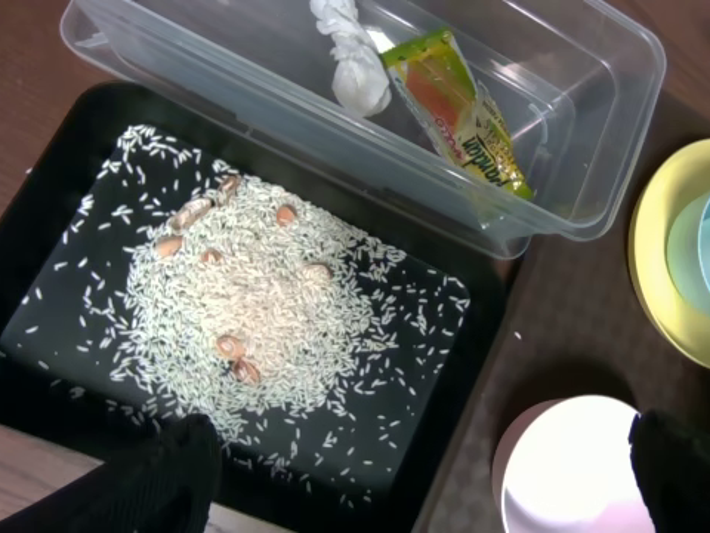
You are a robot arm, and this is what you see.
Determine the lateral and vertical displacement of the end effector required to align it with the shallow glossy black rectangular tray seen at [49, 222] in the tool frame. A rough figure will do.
Move 8 in to the left and 1 in down.

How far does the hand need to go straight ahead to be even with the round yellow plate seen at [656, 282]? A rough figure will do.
10 in from the fingertips.

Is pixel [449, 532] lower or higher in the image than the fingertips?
Pixel [449, 532] is lower in the image.

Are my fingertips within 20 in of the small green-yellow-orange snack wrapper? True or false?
True

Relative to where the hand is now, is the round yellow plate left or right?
Right, judging by the image.

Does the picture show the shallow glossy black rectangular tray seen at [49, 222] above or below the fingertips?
In the picture, the shallow glossy black rectangular tray seen at [49, 222] is above the fingertips.

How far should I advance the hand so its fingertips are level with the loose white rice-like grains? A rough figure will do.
Around 8 in forward.

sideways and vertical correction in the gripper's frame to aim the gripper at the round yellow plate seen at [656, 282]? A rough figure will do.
The alignment correction needed for the round yellow plate seen at [656, 282] in the gripper frame is 7 in to the right and 4 in down.

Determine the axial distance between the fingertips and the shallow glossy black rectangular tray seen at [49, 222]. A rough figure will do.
7 in more.

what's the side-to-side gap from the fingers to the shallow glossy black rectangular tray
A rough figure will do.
Should be 8 in to the left.

